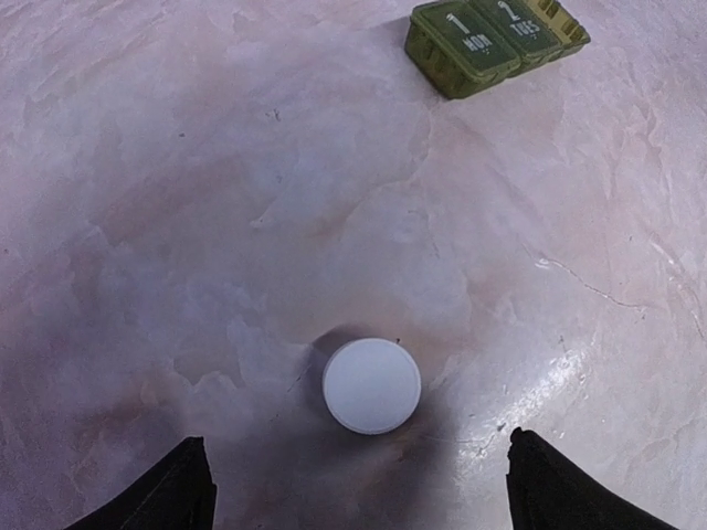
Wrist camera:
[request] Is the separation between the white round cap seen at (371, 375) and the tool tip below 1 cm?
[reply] No.
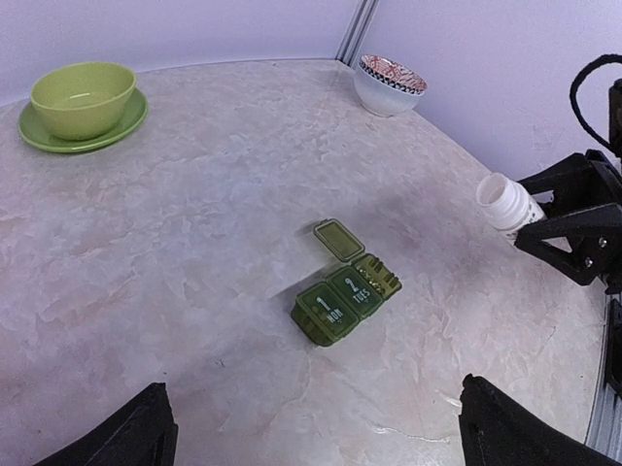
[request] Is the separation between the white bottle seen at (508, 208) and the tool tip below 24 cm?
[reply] Yes.
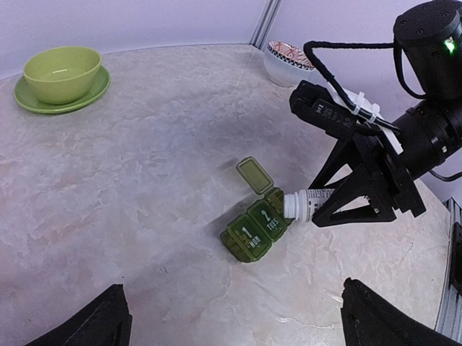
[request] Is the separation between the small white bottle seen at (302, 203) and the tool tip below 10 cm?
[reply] No.
